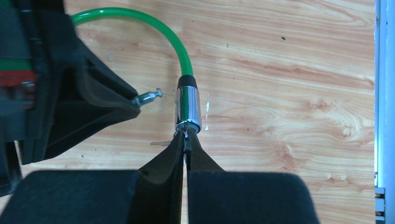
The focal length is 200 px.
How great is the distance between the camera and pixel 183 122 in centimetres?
15.3

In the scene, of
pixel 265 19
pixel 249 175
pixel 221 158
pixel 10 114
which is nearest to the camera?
pixel 249 175

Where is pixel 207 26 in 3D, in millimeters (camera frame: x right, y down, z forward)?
(19, -134, 317)

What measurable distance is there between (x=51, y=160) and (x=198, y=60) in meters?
0.251

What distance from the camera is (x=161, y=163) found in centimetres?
8.7

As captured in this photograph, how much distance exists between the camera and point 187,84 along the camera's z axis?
0.175 metres

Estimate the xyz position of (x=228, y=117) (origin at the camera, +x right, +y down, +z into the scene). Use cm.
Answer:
(4.9, 1.1, 30.7)

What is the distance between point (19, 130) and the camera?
0.077m

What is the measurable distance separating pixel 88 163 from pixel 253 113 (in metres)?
0.251

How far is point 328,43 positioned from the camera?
13.46 inches

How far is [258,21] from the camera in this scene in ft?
1.079

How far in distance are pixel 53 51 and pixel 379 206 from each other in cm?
48.3

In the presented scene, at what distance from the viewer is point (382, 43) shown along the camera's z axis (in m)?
0.373

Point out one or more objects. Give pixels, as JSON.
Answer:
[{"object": "key", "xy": [166, 143]}]

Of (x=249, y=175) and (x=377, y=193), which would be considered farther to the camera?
(x=377, y=193)

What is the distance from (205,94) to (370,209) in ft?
1.067

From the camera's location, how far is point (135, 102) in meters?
0.170

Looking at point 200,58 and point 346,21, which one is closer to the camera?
point 200,58
